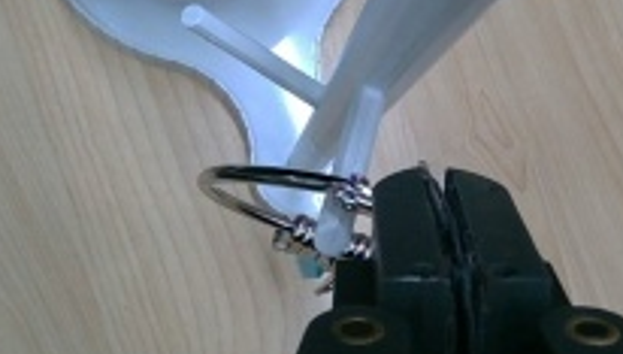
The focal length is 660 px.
[request] Which is the more faraway one, point (249, 258) or the post located at (418, 13)?
[reply] Point (249, 258)
[request] Which is the more faraway one, point (155, 231) or point (461, 13)?
[reply] Point (155, 231)
[request] How far away from the viewer does point (406, 131) sit? Roughly is fine.
[reply] 14 in
[request] What's the distance to point (385, 143) from the camera position? Roughly is fine.
[reply] 14 in
[request] So how far is the post located at (418, 13) from point (155, 231)? Roughly is fine.
[reply] 10 in
[request] Find the distance between point (164, 52) and the camera. Roughly is fine.
[reply] 13 in
[request] Say the depth of point (391, 122). Roughly is fine.
[reply] 14 in
